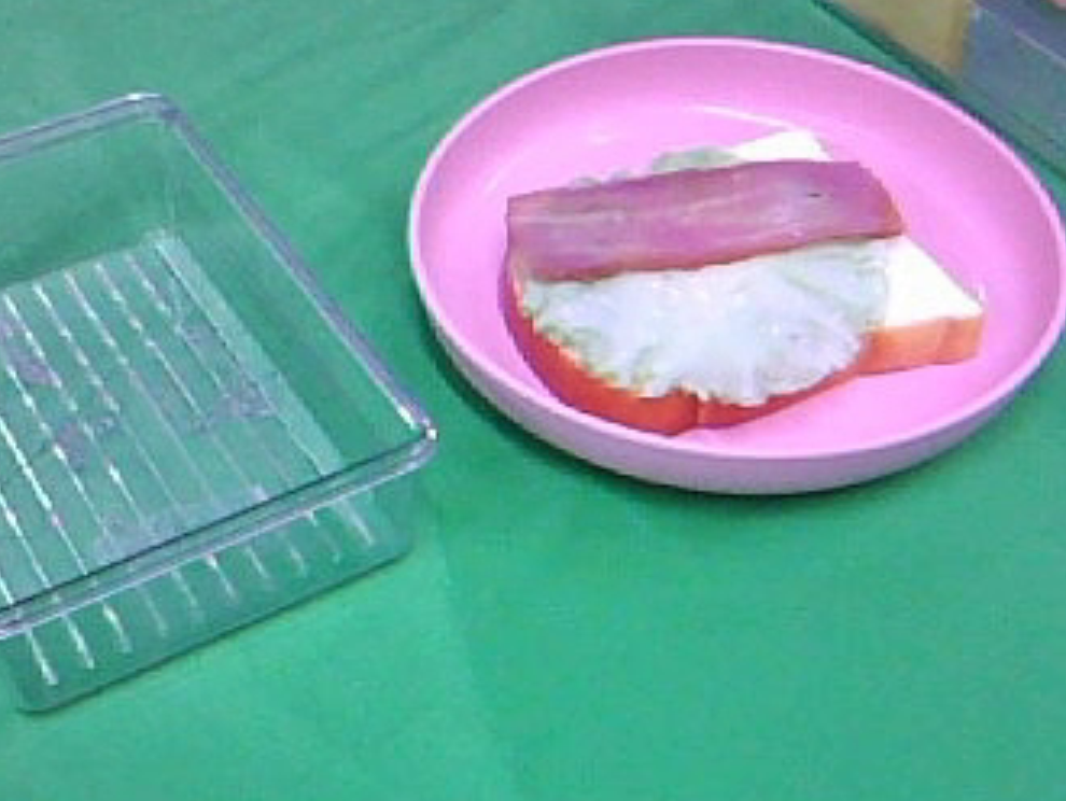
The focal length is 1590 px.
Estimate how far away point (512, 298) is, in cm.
51.0
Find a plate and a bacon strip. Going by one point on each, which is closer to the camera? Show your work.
Plate: at (608, 111), depth ≈ 57.7 cm
Bacon strip: at (686, 218), depth ≈ 51.5 cm
Compare the depths: 51.5 < 57.7
Answer: bacon strip
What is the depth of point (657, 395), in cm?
47.4
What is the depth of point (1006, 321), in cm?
50.7
